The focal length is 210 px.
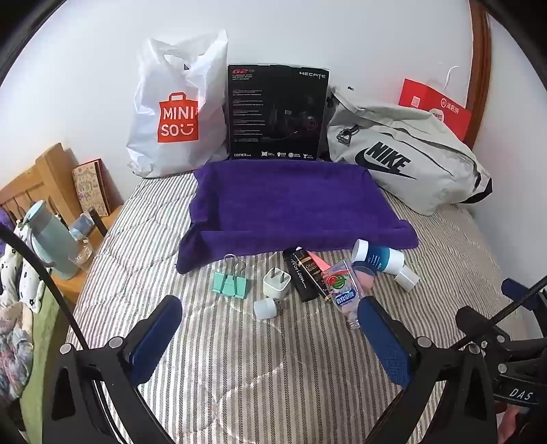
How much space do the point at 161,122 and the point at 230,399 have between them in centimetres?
46.2

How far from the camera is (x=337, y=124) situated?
422 millimetres

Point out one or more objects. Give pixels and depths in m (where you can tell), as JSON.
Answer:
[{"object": "grey-and-white striped quilt", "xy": [266, 358], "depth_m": 0.197}, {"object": "low wooden nightstand", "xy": [70, 291]}, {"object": "light wooden headboard", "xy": [40, 177]}, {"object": "plain white wall", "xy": [308, 30]}]

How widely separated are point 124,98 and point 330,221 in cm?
64.5

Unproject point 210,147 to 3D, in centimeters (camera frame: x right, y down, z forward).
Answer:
(-13.1, -19.7, 41.7)

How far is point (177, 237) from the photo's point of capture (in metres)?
0.313

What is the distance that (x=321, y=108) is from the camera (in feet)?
1.264

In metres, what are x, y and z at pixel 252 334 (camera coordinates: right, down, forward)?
(-0.020, 0.109, 0.217)

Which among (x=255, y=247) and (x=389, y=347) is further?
(x=255, y=247)

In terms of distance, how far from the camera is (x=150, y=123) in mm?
333

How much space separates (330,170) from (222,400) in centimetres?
43.9

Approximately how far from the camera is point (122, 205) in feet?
2.157

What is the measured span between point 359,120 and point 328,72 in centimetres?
12.8

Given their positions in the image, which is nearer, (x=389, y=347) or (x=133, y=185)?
(x=389, y=347)

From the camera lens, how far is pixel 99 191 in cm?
54.7

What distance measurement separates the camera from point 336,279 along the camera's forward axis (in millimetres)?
227

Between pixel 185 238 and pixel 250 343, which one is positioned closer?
pixel 250 343

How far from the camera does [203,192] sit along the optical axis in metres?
0.339
